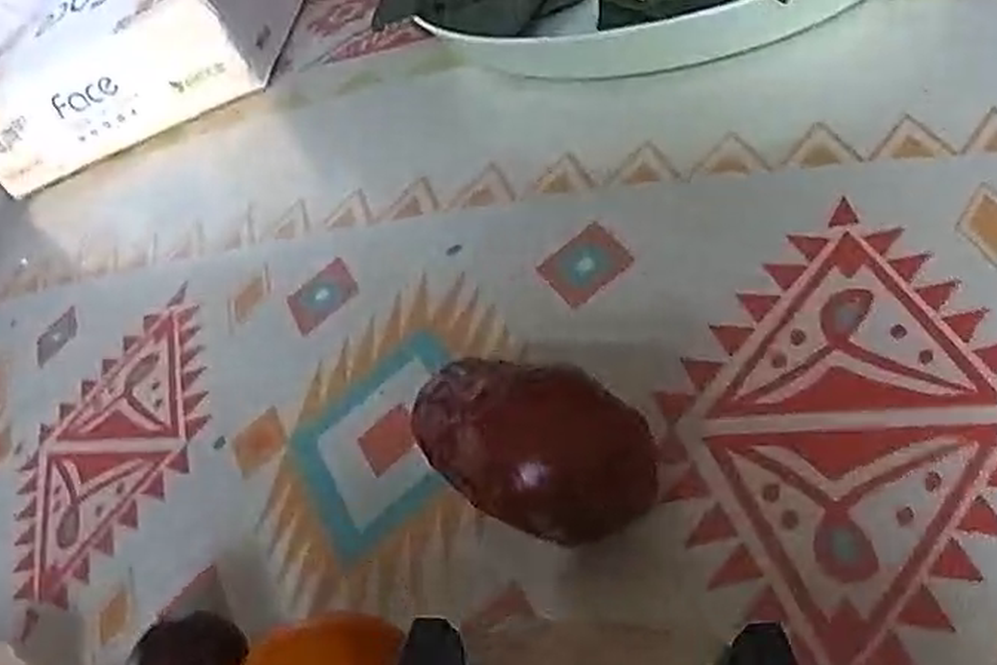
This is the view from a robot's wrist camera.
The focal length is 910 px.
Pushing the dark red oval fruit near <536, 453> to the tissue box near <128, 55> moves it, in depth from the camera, farther
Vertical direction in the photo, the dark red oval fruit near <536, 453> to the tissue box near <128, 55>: up.
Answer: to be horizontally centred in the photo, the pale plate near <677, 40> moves left.
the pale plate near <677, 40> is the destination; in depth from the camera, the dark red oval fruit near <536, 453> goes farther
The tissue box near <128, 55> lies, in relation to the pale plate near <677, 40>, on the left side of it in the image.
